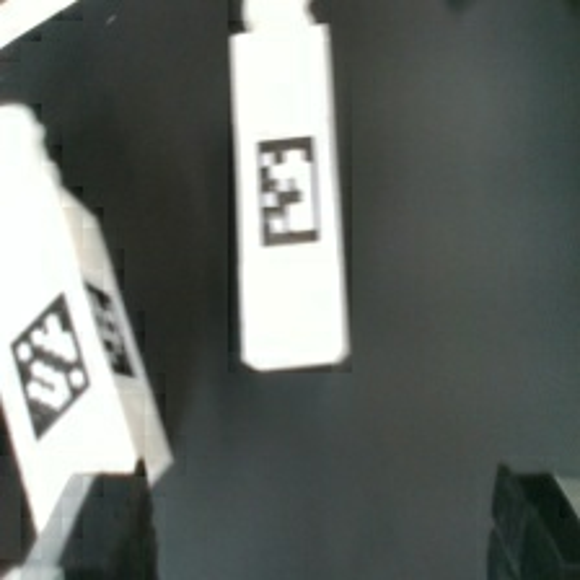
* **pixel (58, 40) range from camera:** 17 centimeters
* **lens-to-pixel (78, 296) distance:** 13 centimeters
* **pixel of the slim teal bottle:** no slim teal bottle visible
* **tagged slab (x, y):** (291, 195)
